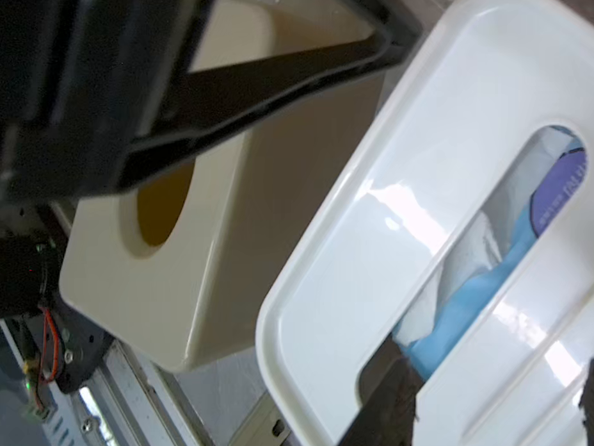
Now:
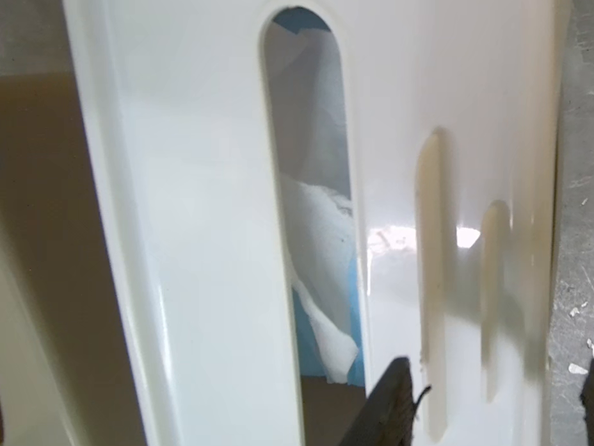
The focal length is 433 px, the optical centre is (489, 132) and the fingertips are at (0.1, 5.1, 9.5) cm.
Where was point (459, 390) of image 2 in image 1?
[499, 426]
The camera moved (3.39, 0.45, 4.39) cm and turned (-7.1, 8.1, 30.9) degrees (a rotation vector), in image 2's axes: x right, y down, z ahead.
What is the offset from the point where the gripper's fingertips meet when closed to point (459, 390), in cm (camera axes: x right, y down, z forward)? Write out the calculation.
In image 1: (499, 426)
Lens distortion: small, but non-square pixels can throw off triangulation
Depth ≈ 12.6 cm
Right of the camera ≈ -0.9 cm
Down from the camera ≈ 7.0 cm
From the fingertips = (right, down, depth) - fingertips = (-0.9, 7.0, 12.6) - (0.1, 5.1, 9.5) = (-1.0, 1.9, 3.1) cm
Is that point where the fingertips would close? no
